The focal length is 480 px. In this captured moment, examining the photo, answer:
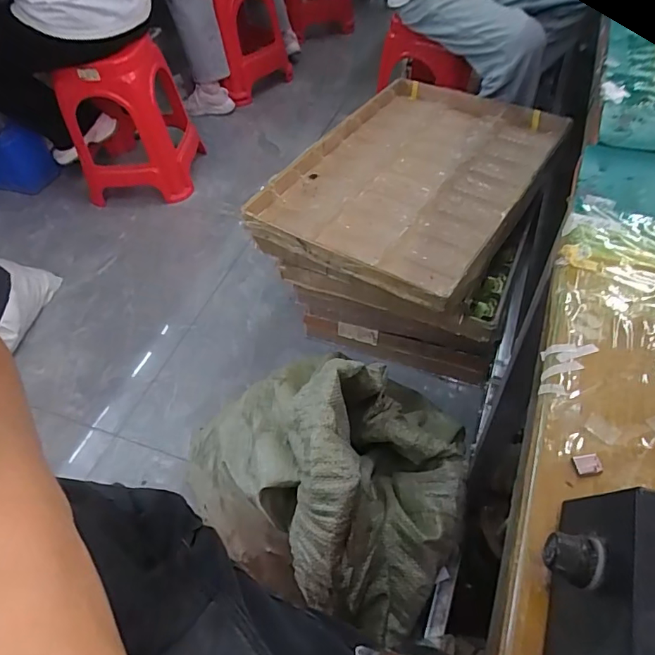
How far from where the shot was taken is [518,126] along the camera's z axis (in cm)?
114.3

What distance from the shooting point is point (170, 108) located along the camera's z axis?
5.518 ft

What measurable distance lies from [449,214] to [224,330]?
2.261 ft

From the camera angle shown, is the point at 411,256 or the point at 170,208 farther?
the point at 170,208

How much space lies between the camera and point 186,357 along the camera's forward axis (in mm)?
1267

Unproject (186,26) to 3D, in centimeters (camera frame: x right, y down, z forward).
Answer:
(-50.5, -107.7, 172.2)

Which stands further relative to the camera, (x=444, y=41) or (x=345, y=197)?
(x=444, y=41)

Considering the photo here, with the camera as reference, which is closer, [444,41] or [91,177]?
[444,41]

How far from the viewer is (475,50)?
1.237m

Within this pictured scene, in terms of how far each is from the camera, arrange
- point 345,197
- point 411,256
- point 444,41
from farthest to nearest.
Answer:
point 444,41, point 345,197, point 411,256

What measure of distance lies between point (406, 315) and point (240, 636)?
28.38 inches

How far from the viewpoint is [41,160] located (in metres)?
1.613

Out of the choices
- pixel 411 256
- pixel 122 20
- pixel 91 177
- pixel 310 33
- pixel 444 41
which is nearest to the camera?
pixel 411 256

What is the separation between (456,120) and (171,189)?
3.145 ft

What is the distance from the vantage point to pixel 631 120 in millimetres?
351

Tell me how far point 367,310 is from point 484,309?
0.242 metres

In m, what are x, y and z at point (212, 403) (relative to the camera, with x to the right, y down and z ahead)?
(-0.271, 0.180, 1.133)

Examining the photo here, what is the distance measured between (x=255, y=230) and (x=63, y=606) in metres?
0.896

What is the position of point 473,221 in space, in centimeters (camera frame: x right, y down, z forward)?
(28.3, -20.5, 93.2)

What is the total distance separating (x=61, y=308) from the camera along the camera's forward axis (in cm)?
139.0

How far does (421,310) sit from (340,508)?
0.464 m

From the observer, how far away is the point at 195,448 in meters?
0.924

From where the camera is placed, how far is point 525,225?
1.005 m
